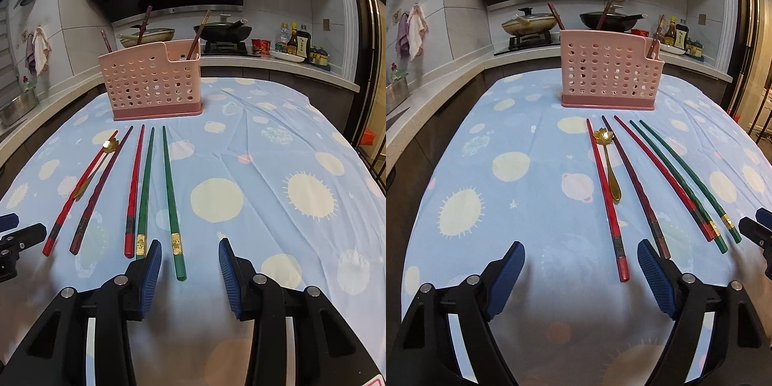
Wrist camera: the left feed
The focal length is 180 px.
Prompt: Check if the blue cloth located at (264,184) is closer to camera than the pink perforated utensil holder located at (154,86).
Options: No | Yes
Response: Yes

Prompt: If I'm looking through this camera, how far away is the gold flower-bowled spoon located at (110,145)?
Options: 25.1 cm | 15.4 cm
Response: 25.1 cm

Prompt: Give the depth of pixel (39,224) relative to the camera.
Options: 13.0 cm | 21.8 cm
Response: 13.0 cm

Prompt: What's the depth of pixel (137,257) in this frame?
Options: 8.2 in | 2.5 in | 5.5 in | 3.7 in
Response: 5.5 in

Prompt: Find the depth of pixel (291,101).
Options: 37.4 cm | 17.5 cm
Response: 37.4 cm

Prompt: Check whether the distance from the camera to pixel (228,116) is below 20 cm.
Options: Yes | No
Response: No

